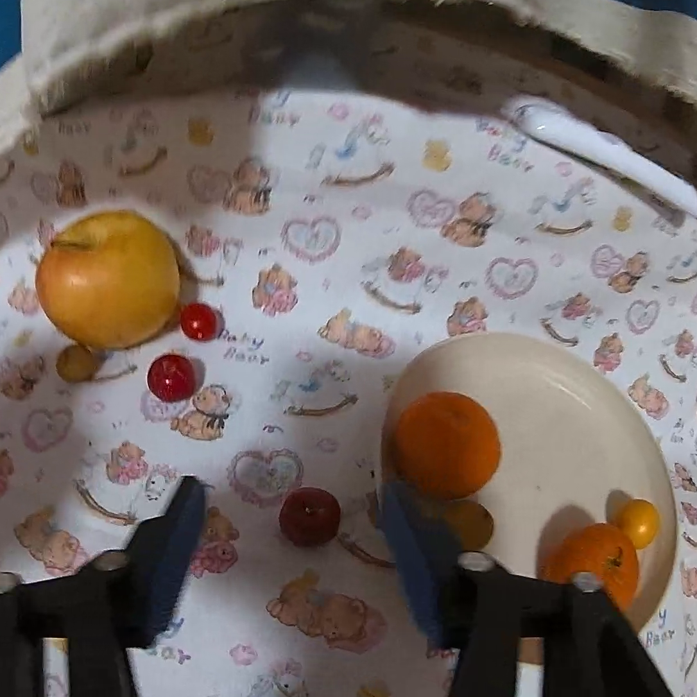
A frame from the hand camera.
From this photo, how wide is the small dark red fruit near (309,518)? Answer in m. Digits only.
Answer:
0.026
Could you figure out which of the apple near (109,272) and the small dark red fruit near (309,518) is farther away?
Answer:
apple
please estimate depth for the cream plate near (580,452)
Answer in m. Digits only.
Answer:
0.189
